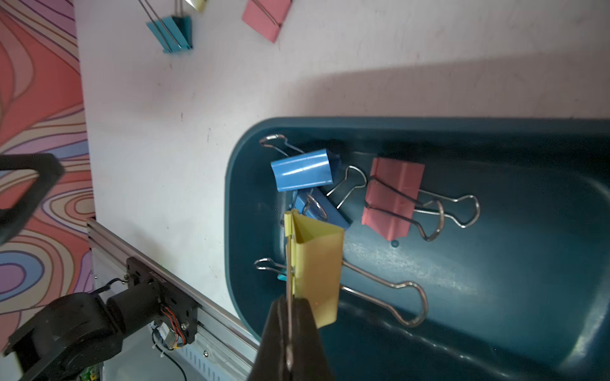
Q1. Report the depth value at pixel [526, 76].
A1. 4.9 in

Q2. Report the depth value at pixel [217, 263].
A2. 11.4 in

Q3. Report the depth value at pixel [214, 250].
A3. 11.3 in

Q4. Report the depth value at pixel [151, 250].
A4. 14.7 in

Q5. Report the depth value at pixel [114, 153].
A5. 15.7 in

Q6. Report the depth value at pixel [479, 22].
A6. 5.2 in

Q7. How far away does pixel [247, 145] sit from the point where this was shot?
A7. 6.1 in

Q8. Give the 3D distance separating pixel [151, 250] and pixel [247, 145].
A8. 13.1 in

